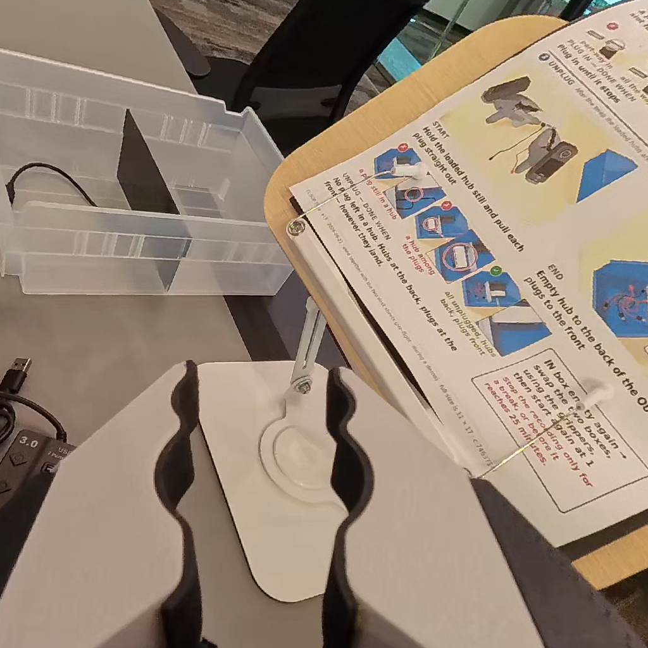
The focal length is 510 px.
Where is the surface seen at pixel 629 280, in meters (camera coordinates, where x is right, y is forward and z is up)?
(0.164, 0.314, 0.017)

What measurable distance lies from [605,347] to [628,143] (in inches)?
5.10

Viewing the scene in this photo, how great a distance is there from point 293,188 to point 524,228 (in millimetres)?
153

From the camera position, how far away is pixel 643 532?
256mm

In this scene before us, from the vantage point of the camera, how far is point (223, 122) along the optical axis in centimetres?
63.1

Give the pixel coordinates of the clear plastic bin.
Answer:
[115,195]

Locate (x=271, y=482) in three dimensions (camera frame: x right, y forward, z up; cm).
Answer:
(-4.7, 41.0, -13.7)

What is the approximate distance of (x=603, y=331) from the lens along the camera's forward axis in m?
0.304

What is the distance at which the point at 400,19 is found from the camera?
4.673 feet

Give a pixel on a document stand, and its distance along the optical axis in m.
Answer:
(286, 477), 0.414 m

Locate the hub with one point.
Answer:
(13, 471)

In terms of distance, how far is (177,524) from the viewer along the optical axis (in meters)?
0.075

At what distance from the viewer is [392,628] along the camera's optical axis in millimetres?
62

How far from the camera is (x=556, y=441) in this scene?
0.885ft

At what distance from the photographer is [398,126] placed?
397mm
